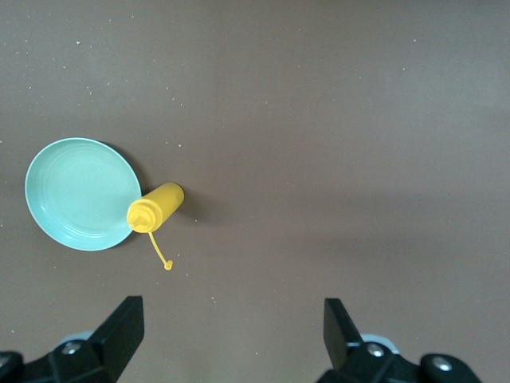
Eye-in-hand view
For alignment with the yellow squeeze bottle, the direction of travel is left.
Only counting the approach direction, the yellow squeeze bottle is forward of the fingertip plane by 242 millimeters.
The gripper's vertical error to the yellow squeeze bottle, expressed in its own frame, is 5 millimeters up.
